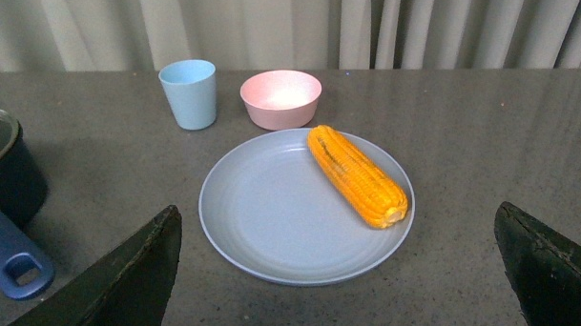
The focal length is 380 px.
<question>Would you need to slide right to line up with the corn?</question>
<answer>yep</answer>
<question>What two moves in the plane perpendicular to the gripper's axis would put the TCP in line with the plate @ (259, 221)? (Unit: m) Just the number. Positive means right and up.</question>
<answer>-0.058, -0.215</answer>
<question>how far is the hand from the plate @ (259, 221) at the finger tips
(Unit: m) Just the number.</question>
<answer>0.314</answer>
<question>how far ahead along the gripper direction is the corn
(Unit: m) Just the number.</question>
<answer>0.246</answer>
